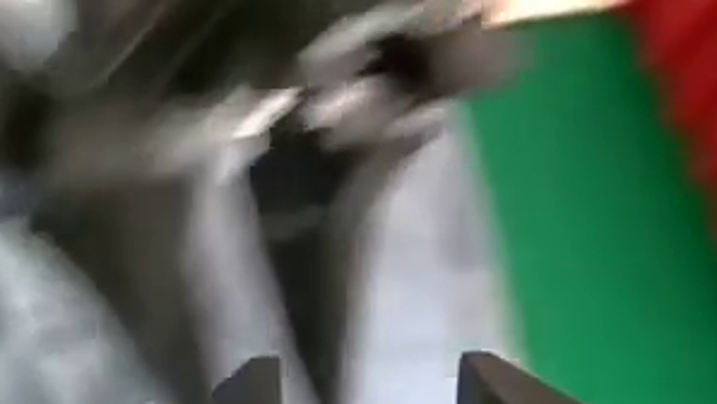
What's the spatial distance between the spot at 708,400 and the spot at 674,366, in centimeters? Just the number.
2.1
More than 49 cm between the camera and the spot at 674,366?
No.
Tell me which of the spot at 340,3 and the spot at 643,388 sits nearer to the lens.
spot at 340,3
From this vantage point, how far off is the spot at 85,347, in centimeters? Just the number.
29.3
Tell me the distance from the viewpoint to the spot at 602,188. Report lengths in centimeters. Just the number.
40.3
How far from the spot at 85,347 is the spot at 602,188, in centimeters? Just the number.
26.1
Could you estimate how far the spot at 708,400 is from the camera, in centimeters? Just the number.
36.9
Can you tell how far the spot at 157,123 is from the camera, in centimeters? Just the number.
15.8
